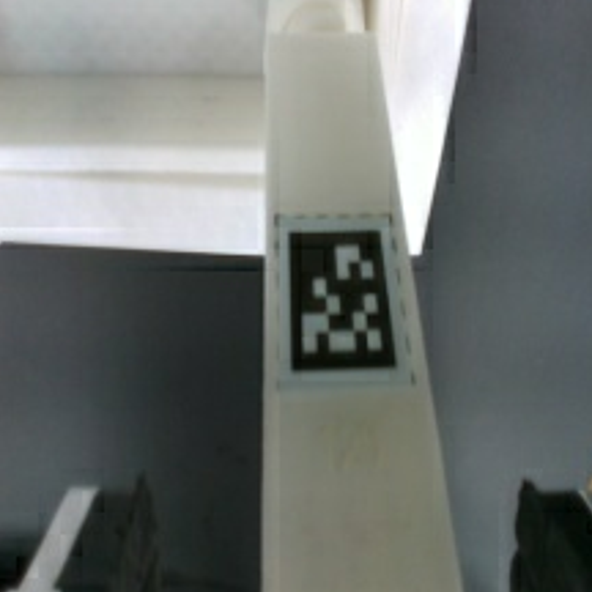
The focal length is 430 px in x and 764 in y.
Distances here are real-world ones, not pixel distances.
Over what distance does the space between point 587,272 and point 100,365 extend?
273 millimetres

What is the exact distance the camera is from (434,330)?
24.2 cm

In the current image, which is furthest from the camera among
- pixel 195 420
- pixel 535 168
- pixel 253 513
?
pixel 253 513

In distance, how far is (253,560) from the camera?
1.243ft

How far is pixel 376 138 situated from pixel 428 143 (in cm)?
5.4

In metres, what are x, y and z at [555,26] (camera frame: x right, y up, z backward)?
(0.100, 0.058, -0.164)

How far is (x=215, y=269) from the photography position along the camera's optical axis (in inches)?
8.88

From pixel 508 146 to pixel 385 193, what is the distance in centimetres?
11.8

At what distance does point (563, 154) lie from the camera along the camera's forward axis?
190 millimetres

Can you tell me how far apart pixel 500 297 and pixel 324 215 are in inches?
6.61

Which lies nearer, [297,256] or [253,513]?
[297,256]

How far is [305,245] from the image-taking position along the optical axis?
3.68 inches

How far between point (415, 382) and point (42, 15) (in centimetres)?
15.9

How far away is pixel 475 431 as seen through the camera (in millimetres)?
285

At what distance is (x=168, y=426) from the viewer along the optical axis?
0.950 feet

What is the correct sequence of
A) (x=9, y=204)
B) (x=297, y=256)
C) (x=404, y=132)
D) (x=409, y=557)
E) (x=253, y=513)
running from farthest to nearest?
1. (x=253, y=513)
2. (x=9, y=204)
3. (x=404, y=132)
4. (x=297, y=256)
5. (x=409, y=557)

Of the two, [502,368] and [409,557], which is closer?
[409,557]

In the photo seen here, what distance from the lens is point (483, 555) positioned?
0.37m

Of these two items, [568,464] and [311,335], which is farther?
[568,464]

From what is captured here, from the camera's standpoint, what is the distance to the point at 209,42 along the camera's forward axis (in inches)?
6.56

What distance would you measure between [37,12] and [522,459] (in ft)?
1.02

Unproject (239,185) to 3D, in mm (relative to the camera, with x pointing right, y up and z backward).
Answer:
(-21, 24, -163)

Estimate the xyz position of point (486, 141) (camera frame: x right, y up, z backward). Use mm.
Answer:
(83, 38, -188)
